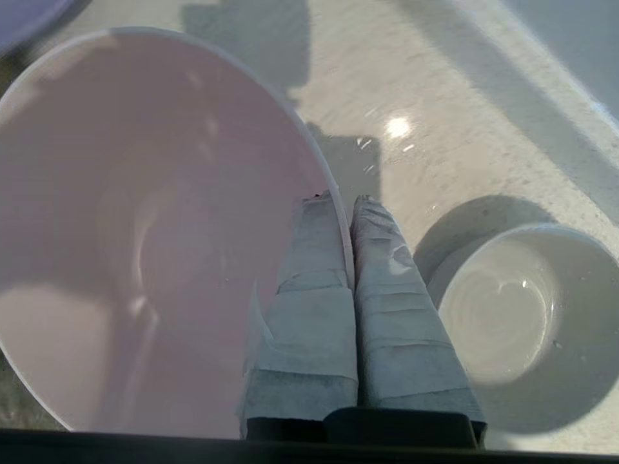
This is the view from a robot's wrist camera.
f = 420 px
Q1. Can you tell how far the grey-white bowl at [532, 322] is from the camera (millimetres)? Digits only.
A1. 273

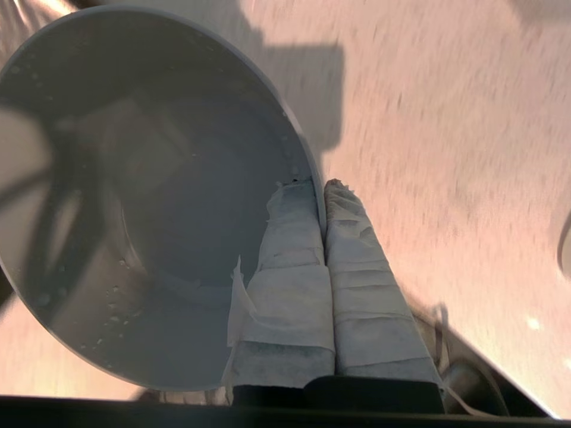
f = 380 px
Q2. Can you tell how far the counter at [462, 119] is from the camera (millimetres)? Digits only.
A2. 244

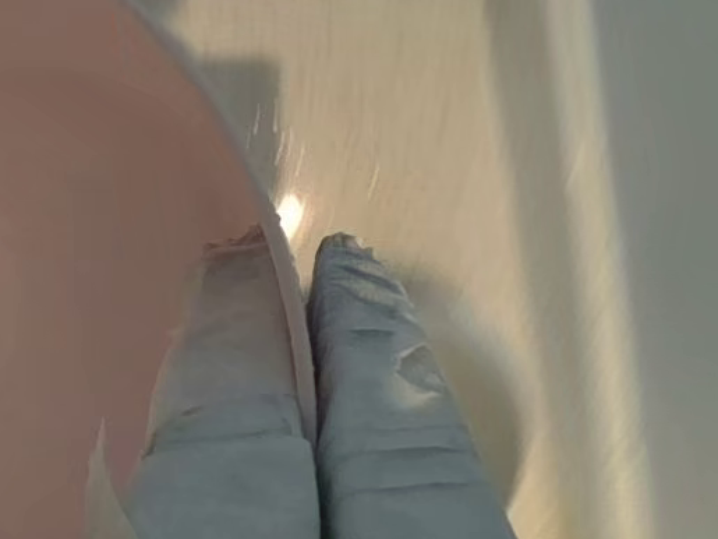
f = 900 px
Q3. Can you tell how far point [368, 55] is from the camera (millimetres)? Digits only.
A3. 404

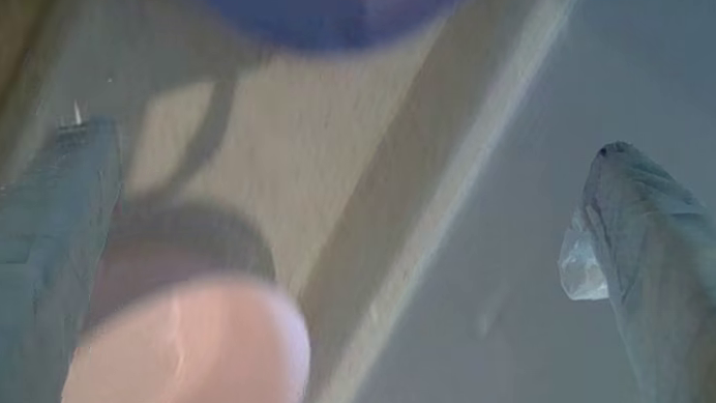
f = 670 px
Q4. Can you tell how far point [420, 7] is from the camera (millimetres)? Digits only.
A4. 280

